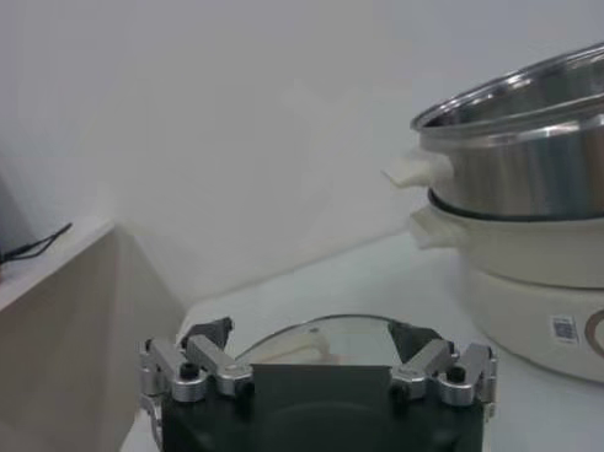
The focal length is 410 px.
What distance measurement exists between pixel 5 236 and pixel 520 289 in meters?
0.82

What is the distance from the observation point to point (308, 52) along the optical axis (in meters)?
0.62

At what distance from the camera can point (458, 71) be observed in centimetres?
62.5

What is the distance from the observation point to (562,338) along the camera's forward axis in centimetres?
31.1

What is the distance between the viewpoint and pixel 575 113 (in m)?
0.24

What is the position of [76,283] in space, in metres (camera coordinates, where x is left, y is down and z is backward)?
(0.423, 0.107, -0.749)

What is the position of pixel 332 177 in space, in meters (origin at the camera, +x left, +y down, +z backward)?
(-0.051, -0.081, -0.682)

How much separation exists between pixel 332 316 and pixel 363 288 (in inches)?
2.83

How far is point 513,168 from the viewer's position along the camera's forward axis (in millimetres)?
279

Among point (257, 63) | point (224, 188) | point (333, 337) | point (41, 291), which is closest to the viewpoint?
point (333, 337)

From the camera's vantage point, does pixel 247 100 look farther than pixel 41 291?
No

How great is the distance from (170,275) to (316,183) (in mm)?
320

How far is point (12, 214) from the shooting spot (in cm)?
71.6

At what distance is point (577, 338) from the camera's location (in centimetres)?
30.3

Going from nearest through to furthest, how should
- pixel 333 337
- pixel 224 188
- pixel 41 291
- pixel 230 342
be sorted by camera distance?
1. pixel 333 337
2. pixel 230 342
3. pixel 224 188
4. pixel 41 291

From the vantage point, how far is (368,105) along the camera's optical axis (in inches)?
25.38

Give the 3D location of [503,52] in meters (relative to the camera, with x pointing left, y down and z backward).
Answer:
(-0.306, -0.264, -0.616)

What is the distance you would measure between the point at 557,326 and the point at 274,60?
51.9 cm

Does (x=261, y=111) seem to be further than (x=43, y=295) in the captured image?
No

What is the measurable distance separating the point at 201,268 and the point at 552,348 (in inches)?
22.39

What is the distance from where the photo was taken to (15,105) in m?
0.66

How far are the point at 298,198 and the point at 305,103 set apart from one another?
0.511 feet

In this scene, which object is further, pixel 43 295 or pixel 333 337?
pixel 43 295
